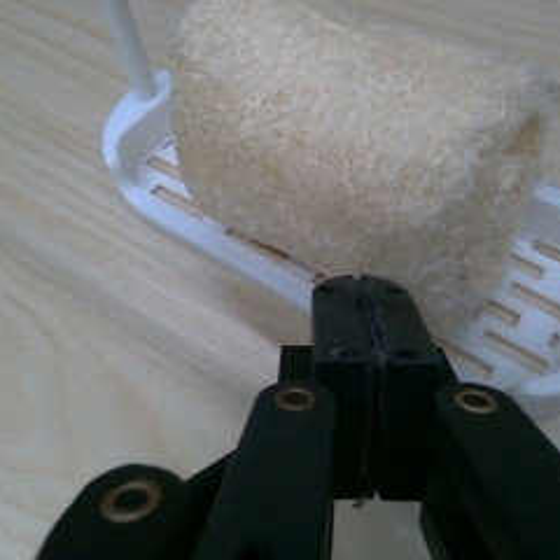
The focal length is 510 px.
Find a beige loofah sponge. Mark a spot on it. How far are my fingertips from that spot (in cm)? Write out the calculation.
Where the fingertips would meet: pixel (345, 309), depth ≈ 11.2 cm
Beige loofah sponge: pixel (362, 127), depth ≈ 9.3 cm
Forward = object depth − fingertip depth = 9.3 − 11.2 = -1.9 cm
Right of the fingertips ≈ 0.2 cm
Down from the fingertips ≈ -3.4 cm
Distance = √(forward² + right² + down²) = √((-1.9)² + 0.2² + (-3.4)²) = 3.9 cm
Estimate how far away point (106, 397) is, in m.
0.131
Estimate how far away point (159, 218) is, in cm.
15.6
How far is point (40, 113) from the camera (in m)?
0.191
